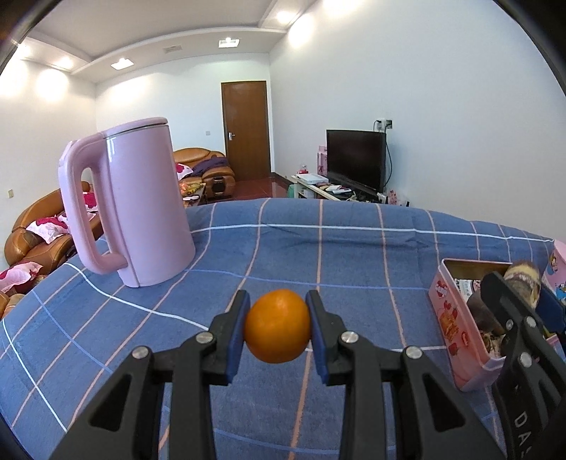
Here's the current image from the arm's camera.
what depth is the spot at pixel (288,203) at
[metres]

0.333 m

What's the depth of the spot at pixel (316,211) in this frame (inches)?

12.4 in

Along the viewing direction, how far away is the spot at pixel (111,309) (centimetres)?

21.0 cm

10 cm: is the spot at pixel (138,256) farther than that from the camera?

yes

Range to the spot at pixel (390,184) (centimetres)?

144.6 cm

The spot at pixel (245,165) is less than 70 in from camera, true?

no

